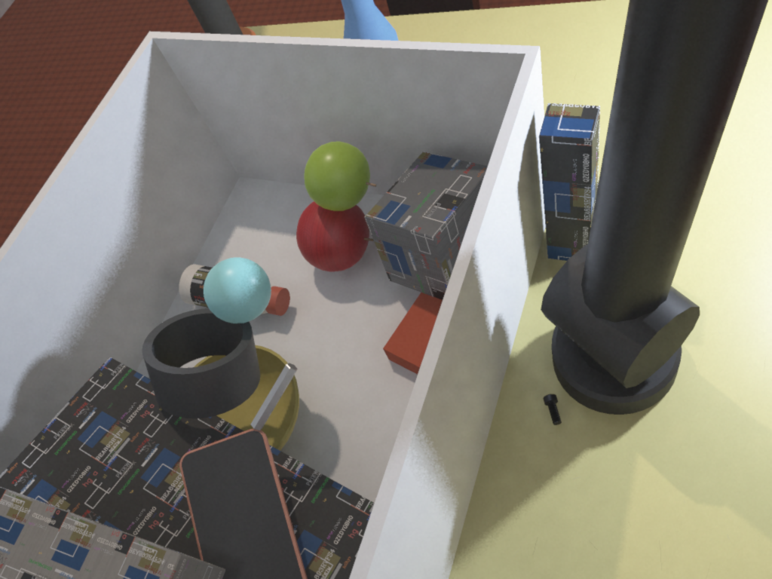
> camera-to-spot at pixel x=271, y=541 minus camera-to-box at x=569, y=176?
-3.6 in
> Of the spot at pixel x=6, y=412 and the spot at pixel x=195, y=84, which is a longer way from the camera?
the spot at pixel x=195, y=84
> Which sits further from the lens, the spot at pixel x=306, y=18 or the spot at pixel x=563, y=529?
the spot at pixel x=306, y=18
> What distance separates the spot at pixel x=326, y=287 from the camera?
30.0 in
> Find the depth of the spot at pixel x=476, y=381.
21.8 in
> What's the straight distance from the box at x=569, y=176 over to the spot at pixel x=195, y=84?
16.2 in
